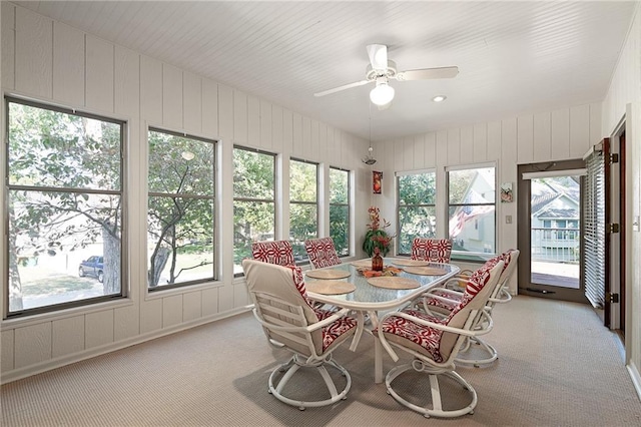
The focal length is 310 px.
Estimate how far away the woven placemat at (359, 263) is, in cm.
342.0
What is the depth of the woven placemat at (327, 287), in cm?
232.4
